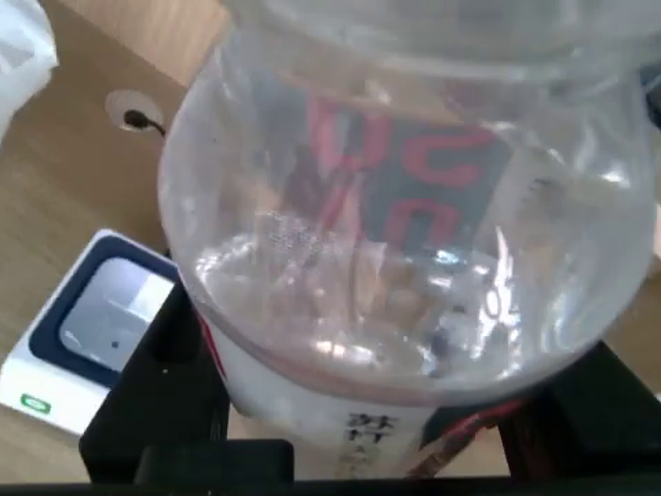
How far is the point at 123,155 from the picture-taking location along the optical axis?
41.2cm

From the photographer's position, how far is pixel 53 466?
0.26m

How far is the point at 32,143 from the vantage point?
14.30 inches

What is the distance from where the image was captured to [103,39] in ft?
1.55

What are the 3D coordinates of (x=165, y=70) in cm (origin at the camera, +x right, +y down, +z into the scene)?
(-18.6, -20.0, 49.2)

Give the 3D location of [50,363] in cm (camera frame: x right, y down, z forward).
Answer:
(-15.1, 6.2, 23.2)

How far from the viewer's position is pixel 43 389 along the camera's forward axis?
23.0cm

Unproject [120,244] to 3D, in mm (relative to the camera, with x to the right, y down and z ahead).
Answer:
(-136, -2, 282)

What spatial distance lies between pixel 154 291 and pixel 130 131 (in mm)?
220

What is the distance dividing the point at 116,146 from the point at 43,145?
6.2 centimetres

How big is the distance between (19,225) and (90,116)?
140mm

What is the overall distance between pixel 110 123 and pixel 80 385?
28.1cm

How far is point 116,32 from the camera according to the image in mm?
470

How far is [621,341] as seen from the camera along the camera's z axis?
20.44 inches

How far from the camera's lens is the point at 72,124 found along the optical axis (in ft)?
1.30

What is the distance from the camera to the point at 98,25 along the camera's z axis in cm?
46.9

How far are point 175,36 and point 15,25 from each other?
0.705 feet

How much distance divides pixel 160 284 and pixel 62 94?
0.815ft
